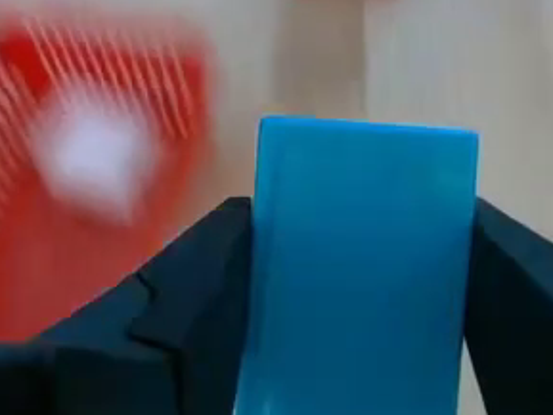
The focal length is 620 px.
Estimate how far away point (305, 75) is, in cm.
31.8
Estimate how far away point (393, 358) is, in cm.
9.2
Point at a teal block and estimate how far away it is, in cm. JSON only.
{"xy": [364, 253], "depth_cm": 9.3}
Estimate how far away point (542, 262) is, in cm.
7.9
